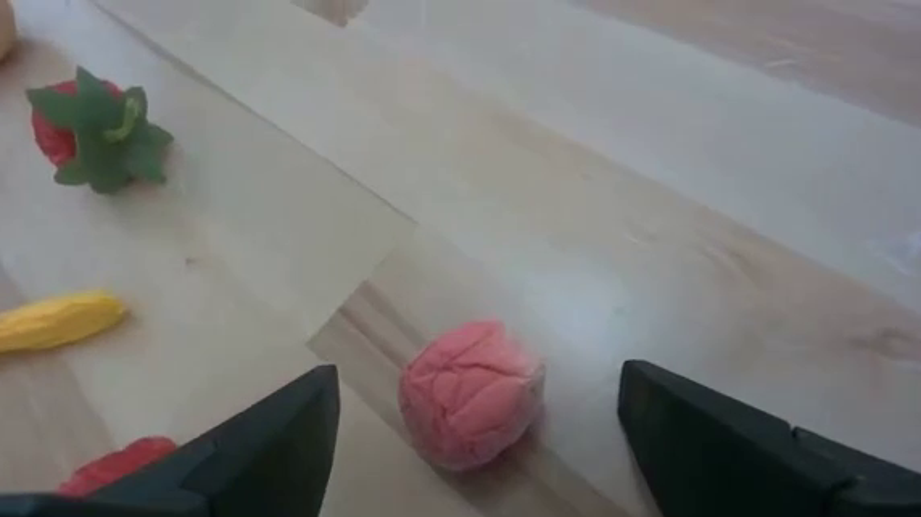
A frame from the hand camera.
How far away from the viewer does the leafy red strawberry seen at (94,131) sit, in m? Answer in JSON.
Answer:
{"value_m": 0.153}
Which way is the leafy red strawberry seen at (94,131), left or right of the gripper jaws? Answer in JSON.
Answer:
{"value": "left"}
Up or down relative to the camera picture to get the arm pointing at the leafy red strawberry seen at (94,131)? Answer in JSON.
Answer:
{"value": "up"}
